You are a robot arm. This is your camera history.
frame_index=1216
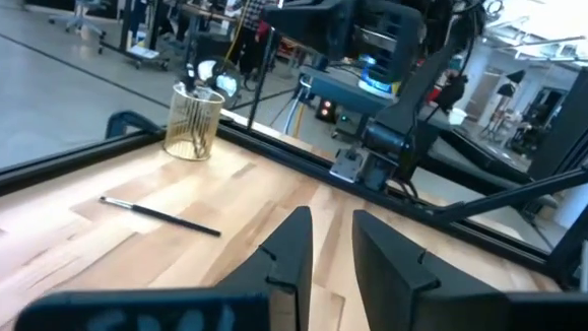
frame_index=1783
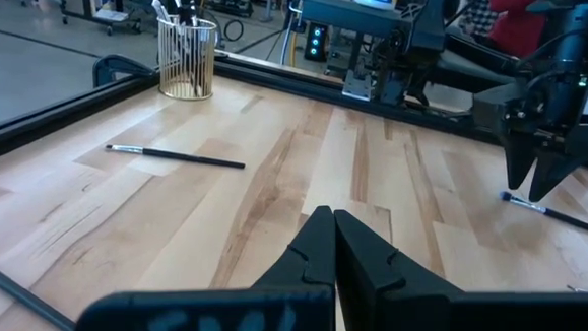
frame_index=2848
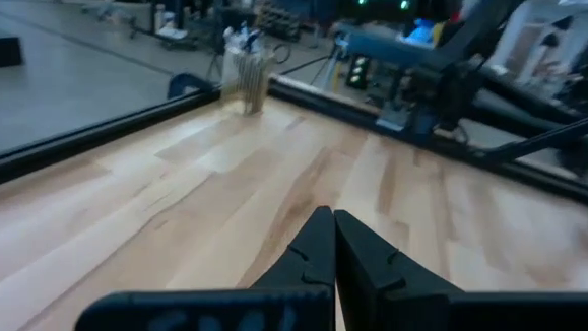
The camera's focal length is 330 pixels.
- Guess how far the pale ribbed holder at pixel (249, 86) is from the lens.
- 55.2 centimetres.
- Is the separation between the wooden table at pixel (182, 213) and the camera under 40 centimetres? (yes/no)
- Yes.
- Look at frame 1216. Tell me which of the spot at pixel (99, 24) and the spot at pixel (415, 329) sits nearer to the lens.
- The spot at pixel (415, 329).
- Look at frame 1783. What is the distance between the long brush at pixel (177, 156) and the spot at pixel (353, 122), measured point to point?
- 28.7 centimetres.
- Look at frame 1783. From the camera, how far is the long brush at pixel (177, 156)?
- 34.7 centimetres.
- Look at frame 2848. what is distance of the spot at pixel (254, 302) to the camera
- 3.6 centimetres.
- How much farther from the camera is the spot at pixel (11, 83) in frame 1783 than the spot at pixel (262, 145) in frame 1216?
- 159.8 centimetres.
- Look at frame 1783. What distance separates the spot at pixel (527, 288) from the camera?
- 27.1 centimetres.
